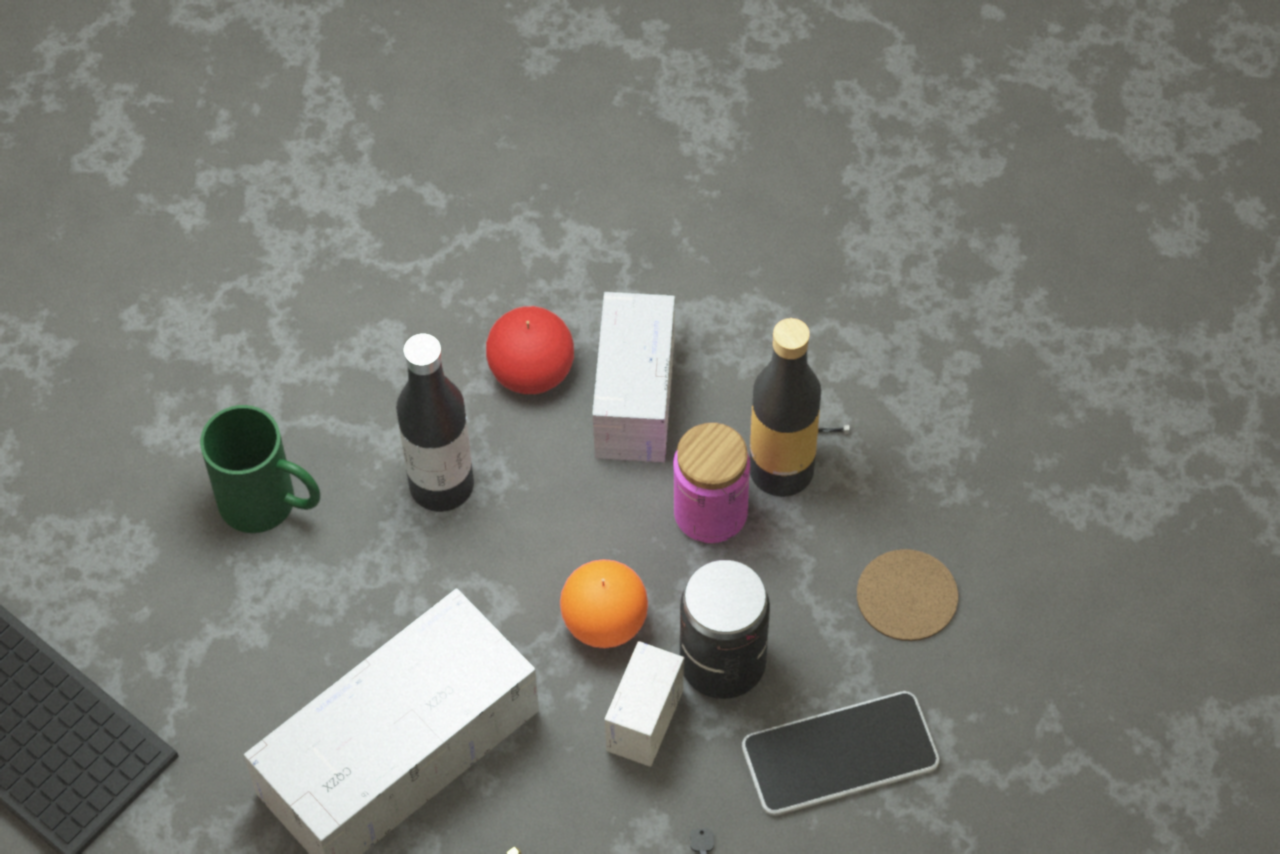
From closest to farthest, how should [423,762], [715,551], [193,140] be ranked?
[423,762], [715,551], [193,140]

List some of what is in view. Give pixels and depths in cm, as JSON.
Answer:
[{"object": "box", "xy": [634, 377], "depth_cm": 250.5}]

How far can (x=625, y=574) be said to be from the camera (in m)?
2.419

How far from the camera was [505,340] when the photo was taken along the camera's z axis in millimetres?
2537

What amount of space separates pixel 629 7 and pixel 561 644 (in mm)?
724

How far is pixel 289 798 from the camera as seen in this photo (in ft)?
7.521

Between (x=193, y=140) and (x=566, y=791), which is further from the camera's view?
(x=193, y=140)

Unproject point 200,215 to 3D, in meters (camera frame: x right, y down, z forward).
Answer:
(-0.428, -0.206, 2.696)

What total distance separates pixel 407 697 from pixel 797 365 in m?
0.435

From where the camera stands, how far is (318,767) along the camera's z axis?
2.306 metres

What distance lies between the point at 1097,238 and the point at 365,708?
863 mm

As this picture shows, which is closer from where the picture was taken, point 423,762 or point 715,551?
point 423,762

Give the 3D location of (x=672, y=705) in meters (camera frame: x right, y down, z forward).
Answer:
(0.028, 0.242, 2.401)

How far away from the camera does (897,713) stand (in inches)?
94.92

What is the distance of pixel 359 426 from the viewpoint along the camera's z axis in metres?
2.573

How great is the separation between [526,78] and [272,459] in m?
0.554

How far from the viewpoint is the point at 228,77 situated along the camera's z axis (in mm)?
2782

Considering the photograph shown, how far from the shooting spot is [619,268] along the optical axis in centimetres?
266.1
